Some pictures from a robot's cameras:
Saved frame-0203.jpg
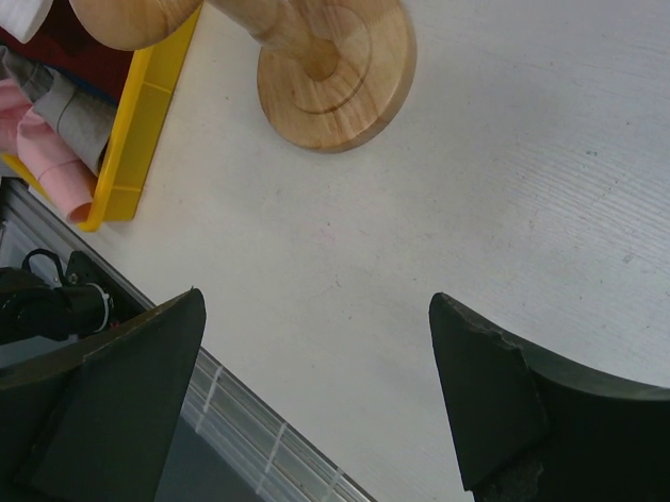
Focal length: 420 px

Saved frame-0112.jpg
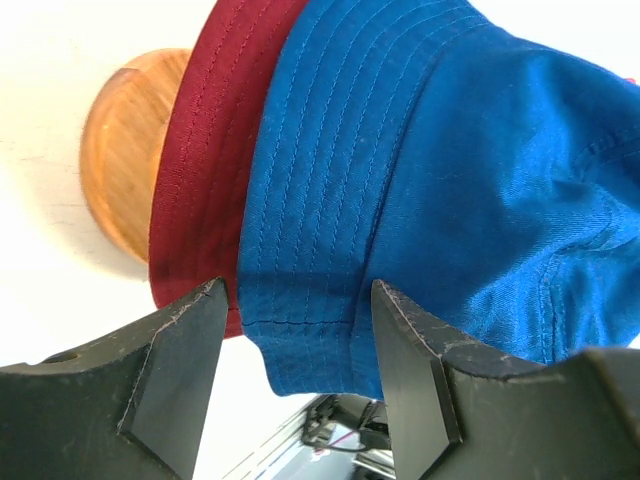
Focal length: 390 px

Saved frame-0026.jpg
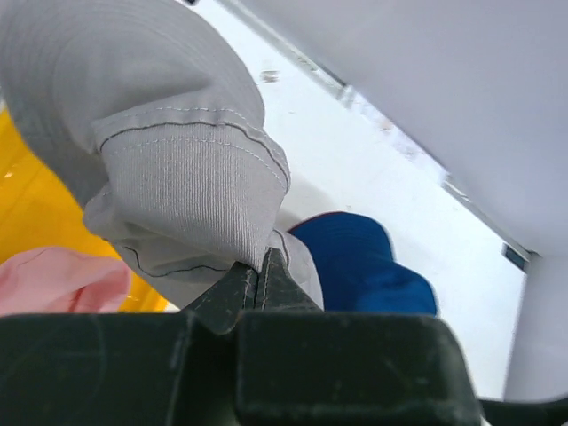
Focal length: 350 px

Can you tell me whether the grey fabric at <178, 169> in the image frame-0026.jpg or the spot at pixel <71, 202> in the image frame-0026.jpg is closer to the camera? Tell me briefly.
The grey fabric at <178, 169> in the image frame-0026.jpg.
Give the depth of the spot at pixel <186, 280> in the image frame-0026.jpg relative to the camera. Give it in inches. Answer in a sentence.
It's 5.8 inches away.
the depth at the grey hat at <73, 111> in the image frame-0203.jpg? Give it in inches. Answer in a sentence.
That's 17.0 inches.
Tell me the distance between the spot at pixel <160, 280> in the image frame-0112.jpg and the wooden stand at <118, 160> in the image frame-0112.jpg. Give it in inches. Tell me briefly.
Roughly 4.4 inches.
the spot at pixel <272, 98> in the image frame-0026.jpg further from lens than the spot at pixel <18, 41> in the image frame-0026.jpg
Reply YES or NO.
YES
